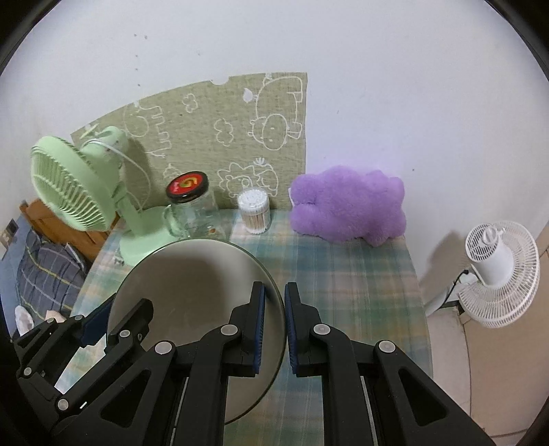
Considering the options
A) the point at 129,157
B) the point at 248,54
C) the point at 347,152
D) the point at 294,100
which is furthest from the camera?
the point at 129,157

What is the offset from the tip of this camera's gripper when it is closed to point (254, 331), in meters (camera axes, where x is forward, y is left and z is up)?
(-0.048, 0.009, -0.004)

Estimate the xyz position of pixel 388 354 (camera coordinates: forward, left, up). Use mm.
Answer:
(62, -44, -45)

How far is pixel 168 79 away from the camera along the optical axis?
260mm

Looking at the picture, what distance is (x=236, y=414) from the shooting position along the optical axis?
8.1 cm

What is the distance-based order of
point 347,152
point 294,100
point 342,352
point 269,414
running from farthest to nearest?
point 347,152, point 294,100, point 269,414, point 342,352

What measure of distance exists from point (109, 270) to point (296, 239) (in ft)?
1.38

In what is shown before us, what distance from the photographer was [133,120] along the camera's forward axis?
31.7cm

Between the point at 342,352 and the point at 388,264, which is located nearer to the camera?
the point at 342,352

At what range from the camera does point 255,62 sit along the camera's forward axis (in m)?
0.24

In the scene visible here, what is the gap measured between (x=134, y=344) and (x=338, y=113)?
383 millimetres

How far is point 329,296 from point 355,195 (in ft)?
0.56

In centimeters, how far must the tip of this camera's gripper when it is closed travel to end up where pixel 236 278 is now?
3.2

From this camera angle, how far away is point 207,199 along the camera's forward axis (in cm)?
31.8

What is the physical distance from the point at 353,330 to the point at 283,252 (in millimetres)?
180

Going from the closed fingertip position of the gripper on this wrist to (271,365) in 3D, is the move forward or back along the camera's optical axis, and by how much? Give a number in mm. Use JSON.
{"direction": "back", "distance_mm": 30}

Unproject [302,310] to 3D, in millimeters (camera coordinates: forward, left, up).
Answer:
(97, -14, -36)

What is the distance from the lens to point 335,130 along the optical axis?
0.32m

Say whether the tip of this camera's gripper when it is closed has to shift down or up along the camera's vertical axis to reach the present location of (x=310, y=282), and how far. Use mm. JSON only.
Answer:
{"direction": "down", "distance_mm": 41}

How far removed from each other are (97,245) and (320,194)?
0.88m

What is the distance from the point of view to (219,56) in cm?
23.6

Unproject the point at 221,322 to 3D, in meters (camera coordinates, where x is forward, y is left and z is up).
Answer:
(0.152, 0.040, -0.069)

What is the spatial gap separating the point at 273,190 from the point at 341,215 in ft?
0.52

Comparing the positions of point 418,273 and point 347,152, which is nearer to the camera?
point 347,152

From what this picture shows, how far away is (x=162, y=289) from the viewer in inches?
5.79

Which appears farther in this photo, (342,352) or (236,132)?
(236,132)

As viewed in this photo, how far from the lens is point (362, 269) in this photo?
340 millimetres
